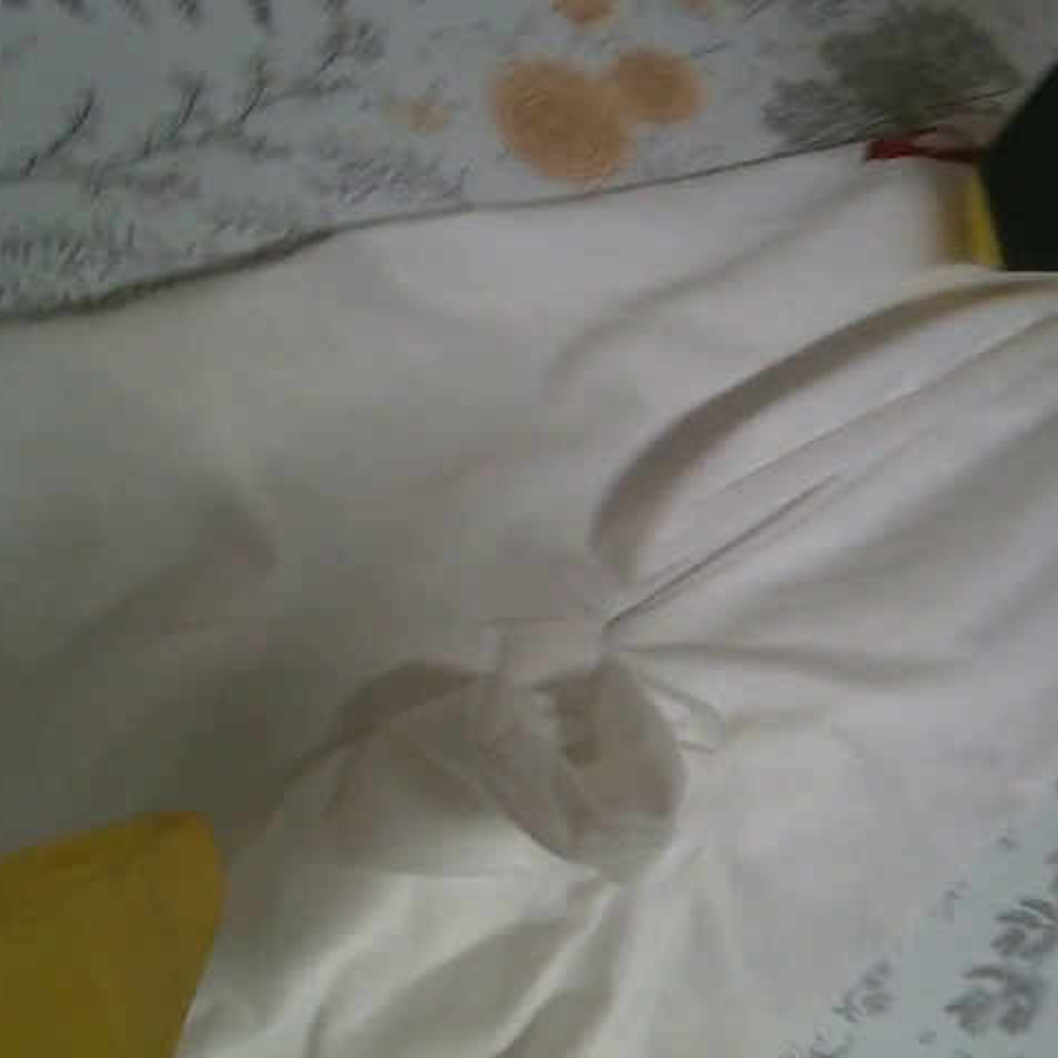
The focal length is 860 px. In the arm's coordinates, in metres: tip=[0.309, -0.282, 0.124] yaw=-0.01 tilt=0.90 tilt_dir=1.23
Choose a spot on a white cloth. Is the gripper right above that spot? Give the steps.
White cloth: at (602, 589)
Where the gripper would land: (465, 862)
Offset right in the picture: about 0.032 m
Offset up in the picture: about 0.065 m
Picture right, in the arm's axes = (cos(yaw), sin(yaw)) = (cos(-0.01), sin(-0.01)) = (1.000, -0.010)
Picture up, in the arm's axes = (-sin(yaw), cos(yaw)) = (0.010, 1.000)
Move = offset right * picture right + offset up * picture up = 0.032 * (1.000, -0.010) + 0.065 * (0.010, 1.000) = (0.033, 0.065) m
Goal = tip + move = (0.309, -0.282) + (0.033, 0.065) = (0.342, -0.217) m
Length of the move = sqrt(0.033^2 + 0.065^2) = 0.073 m
Lined up (within 0.02 m)? 0.073 >= 0.02, so no
